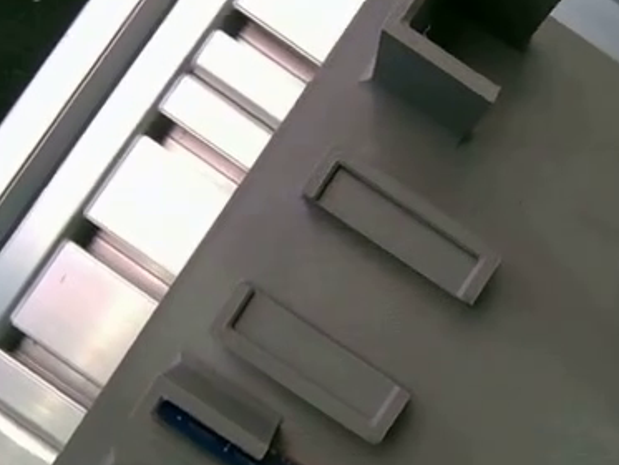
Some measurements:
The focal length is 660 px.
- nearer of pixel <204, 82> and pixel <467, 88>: Pixel <467, 88>
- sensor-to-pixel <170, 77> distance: 20.9 centimetres
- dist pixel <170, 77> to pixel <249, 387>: 9.8 centimetres
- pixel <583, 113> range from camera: 19.6 centimetres
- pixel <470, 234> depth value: 18.4 centimetres
